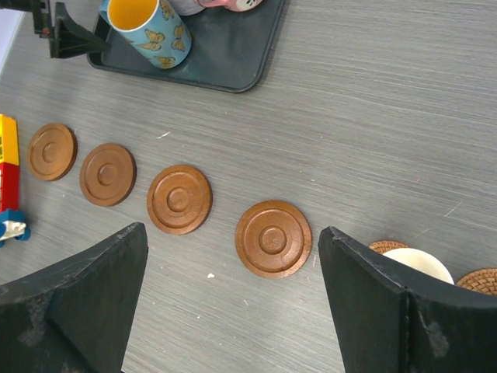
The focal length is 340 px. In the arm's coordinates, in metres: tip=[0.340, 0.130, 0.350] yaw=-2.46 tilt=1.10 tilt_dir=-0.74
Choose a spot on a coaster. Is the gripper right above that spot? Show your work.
Coaster: at (273, 233)
Going straight down, the gripper lands at: (303, 251)
Error right in the picture ≈ -0.041 m
Error up in the picture ≈ 0.026 m
Picture right, in the arm's axes = (cos(yaw), sin(yaw)) = (cos(-2.46), sin(-2.46)) = (-0.777, -0.630)
Picture up, in the arm's axes = (-sin(yaw), cos(yaw)) = (0.630, -0.777)
Move = error right · picture right + error up · picture up = -0.041 · (-0.777, -0.630) + 0.026 · (0.630, -0.777) = (0.048, 0.006) m
Target = tip + move = (0.340, 0.130) + (0.048, 0.006) = (0.388, 0.136) m
Distance to move = √(0.048² + 0.006²) = 0.048 m
Lined up (within 0.02 m)? 0.048 ≥ 0.02, so no
